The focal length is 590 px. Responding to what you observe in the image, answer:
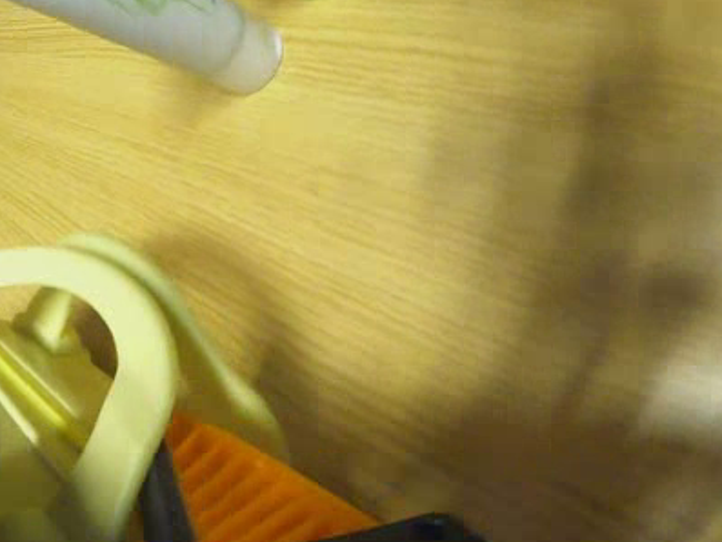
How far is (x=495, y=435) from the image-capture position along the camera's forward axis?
0.15 meters

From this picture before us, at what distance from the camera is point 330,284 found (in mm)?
182

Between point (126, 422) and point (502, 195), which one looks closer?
point (126, 422)

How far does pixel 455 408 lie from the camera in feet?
0.52

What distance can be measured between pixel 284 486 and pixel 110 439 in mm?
38

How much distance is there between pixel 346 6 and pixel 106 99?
0.473 feet

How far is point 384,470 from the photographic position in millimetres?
164

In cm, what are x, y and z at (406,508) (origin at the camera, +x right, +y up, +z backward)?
(2.2, -7.6, -15.8)

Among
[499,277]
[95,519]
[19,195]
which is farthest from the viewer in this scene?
[19,195]

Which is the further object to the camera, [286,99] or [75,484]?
[286,99]

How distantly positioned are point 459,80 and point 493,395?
0.323 feet

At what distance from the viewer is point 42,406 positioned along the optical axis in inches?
5.57

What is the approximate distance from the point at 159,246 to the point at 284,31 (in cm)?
10.8

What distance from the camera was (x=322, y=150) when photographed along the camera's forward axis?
0.19 m

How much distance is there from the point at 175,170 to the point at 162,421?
0.469 feet

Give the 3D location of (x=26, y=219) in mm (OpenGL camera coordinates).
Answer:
(-185, 30, -281)

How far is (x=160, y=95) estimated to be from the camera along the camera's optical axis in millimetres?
233

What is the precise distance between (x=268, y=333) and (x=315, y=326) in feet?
0.06

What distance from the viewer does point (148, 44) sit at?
15.6 cm

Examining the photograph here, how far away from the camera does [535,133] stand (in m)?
0.15

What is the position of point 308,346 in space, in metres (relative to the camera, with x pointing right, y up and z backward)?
(-0.015, -0.027, -0.184)

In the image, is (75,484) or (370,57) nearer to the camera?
(75,484)

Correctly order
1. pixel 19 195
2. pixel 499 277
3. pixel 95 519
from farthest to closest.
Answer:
pixel 19 195 → pixel 499 277 → pixel 95 519
